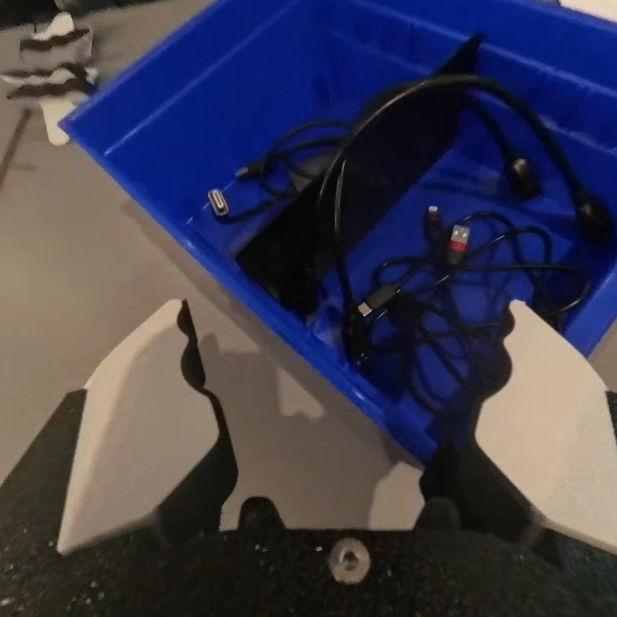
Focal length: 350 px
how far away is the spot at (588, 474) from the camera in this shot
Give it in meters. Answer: 0.059 meters
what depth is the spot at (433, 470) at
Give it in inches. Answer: 5.2 inches
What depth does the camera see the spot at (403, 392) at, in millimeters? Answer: 211 millimeters
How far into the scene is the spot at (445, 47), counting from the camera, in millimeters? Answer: 219 millimeters
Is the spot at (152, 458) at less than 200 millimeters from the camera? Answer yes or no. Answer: yes
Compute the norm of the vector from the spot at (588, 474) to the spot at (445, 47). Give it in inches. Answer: 10.1 inches
